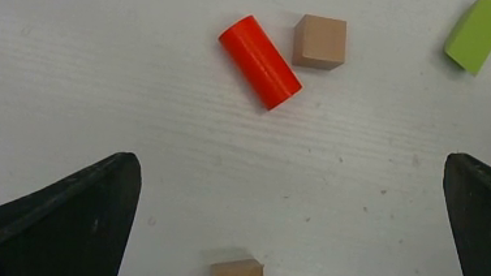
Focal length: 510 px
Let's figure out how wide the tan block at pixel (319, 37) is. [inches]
1.1 inches

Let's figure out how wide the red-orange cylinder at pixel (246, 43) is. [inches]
0.9 inches

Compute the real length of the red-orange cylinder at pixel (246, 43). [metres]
0.049 metres

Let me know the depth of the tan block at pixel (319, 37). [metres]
0.285 metres

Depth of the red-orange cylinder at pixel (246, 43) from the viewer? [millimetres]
275 millimetres

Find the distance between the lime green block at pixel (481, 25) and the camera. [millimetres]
328 millimetres

